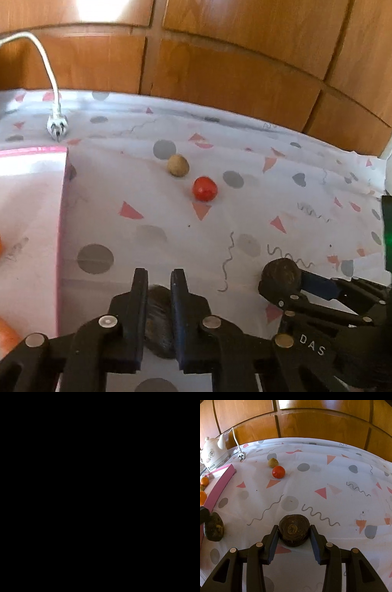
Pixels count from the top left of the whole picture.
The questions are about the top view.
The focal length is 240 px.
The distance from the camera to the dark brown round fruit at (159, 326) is 0.11 meters.
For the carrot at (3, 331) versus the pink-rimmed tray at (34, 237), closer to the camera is the carrot.
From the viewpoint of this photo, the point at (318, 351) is 0.10 meters away.
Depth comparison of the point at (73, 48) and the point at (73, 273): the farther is the point at (73, 48).
